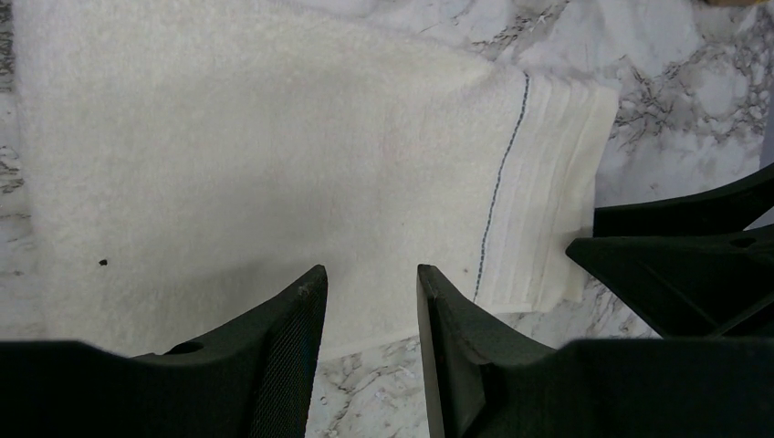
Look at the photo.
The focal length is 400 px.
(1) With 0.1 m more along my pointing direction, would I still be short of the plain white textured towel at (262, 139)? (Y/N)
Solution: N
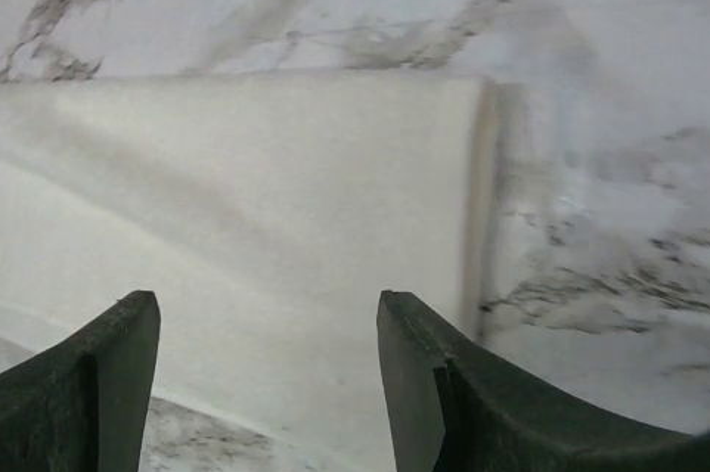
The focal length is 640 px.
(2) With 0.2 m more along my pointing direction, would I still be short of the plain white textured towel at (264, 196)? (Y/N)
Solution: N
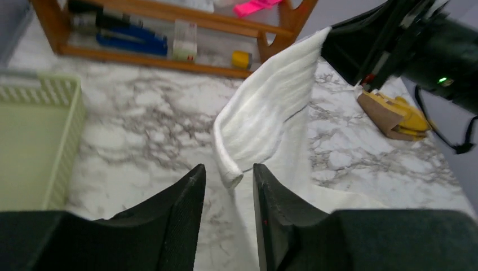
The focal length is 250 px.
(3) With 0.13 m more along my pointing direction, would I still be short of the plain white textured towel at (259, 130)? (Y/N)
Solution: N
